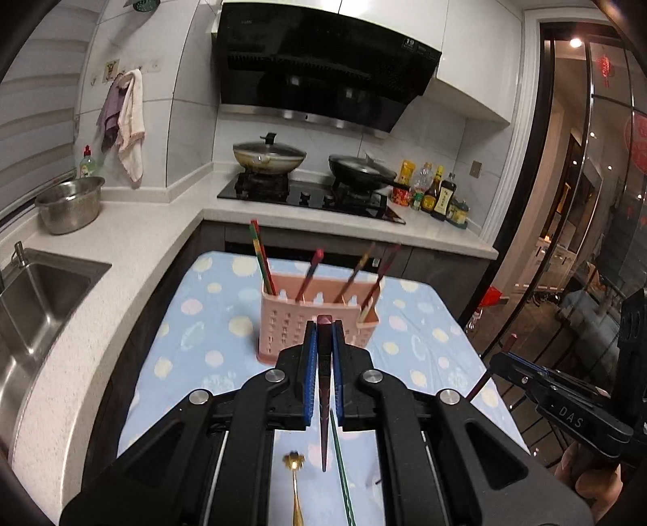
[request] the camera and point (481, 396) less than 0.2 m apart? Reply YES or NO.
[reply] NO
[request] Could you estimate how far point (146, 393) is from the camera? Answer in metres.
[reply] 0.258 m
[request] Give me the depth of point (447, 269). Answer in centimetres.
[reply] 104.1 cm
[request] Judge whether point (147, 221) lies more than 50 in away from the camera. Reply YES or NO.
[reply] NO
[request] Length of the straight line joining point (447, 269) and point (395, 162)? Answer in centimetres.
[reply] 69.6 cm
